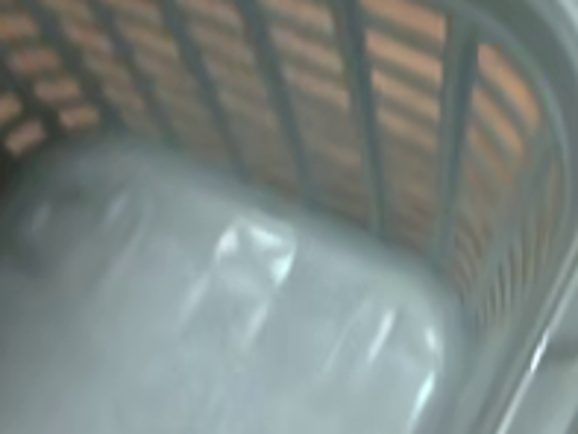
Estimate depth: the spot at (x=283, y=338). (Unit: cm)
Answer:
44 cm or so.
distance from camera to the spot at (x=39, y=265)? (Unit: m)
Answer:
Roughly 0.48 m.
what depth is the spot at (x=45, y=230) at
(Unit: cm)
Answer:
The spot at (x=45, y=230) sits about 48 cm away.
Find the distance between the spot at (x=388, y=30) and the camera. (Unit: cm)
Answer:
The depth is 26 cm.
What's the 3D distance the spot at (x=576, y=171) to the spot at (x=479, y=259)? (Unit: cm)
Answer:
Roughly 15 cm in a straight line.
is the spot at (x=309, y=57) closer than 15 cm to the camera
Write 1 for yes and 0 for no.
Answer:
0
